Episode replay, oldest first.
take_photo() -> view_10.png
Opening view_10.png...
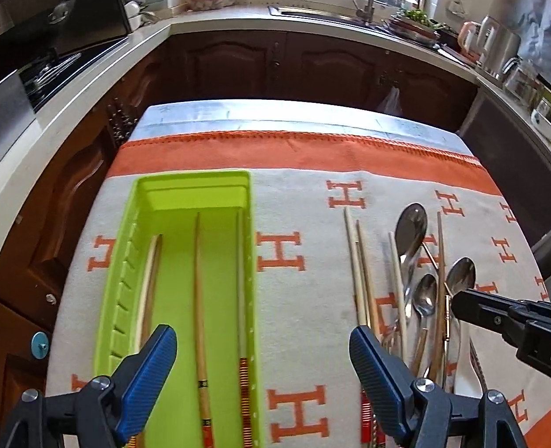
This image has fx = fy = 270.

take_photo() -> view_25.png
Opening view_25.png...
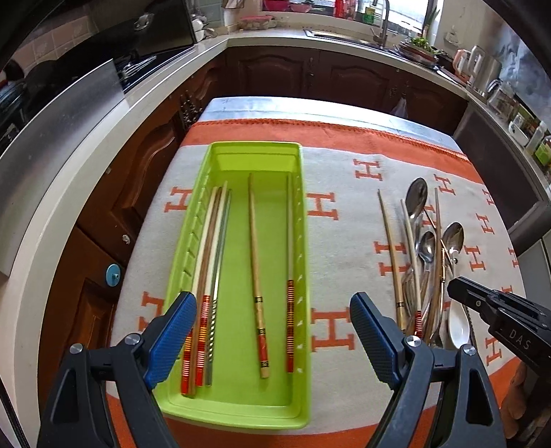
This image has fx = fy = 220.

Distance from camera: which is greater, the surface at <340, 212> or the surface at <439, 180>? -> the surface at <439, 180>
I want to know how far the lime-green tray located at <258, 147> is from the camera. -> 275 millimetres
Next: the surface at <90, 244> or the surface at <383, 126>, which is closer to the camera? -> the surface at <90, 244>
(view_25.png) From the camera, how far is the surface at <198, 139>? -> 350 millimetres
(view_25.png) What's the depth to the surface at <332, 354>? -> 178 millimetres
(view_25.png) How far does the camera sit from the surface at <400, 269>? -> 229 millimetres
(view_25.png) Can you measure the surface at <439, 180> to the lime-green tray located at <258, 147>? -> 337 millimetres
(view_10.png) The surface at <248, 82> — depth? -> 808 millimetres
